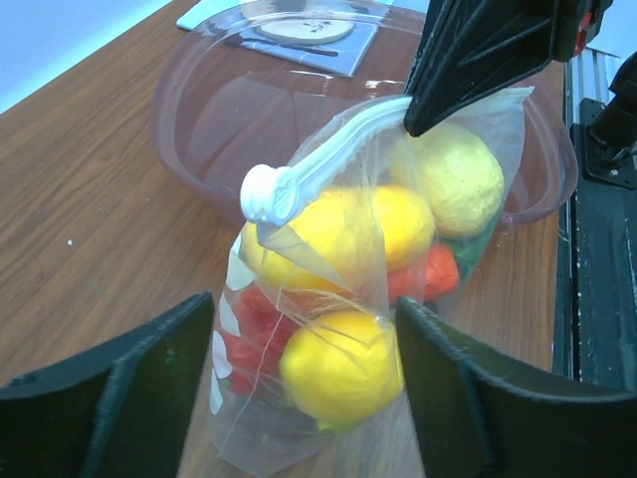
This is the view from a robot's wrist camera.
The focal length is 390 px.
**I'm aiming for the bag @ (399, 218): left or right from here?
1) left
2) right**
2) right

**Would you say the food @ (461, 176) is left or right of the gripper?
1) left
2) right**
2) right

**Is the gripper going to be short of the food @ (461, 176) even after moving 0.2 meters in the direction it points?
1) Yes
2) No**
2) No

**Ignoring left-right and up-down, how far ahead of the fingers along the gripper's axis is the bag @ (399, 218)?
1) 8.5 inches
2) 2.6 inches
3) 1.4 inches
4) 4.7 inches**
2) 2.6 inches

